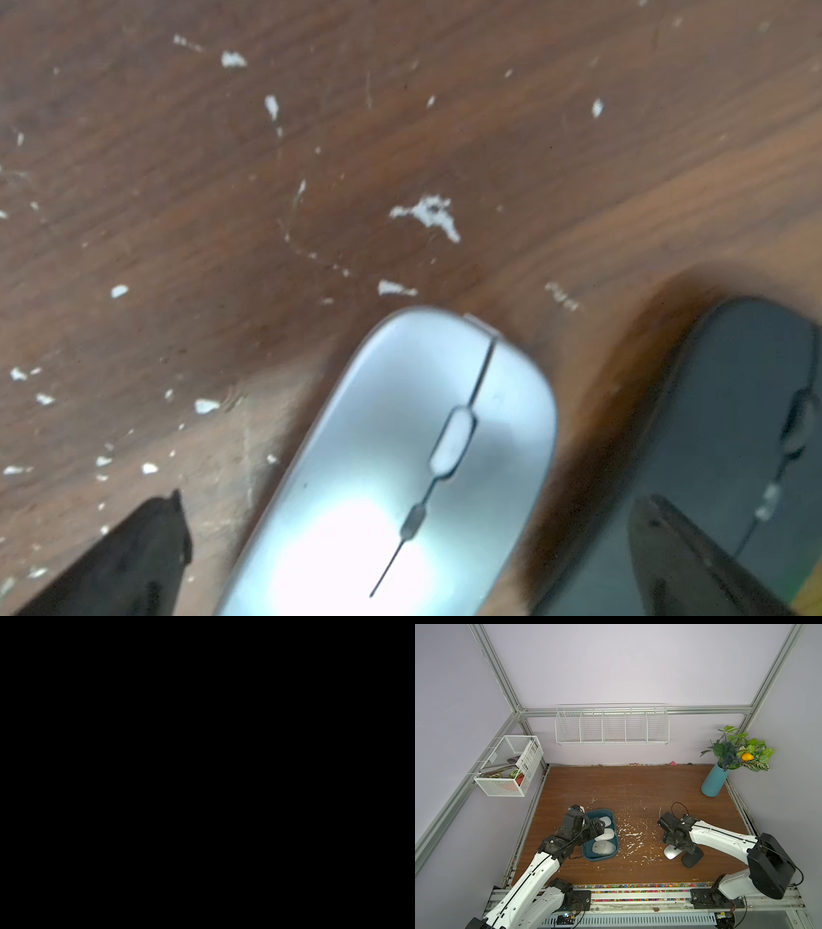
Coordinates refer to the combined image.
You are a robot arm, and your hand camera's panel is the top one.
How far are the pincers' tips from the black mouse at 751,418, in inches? Something like 4 inches.
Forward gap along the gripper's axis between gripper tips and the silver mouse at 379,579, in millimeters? 12 millimeters in the pointing direction.
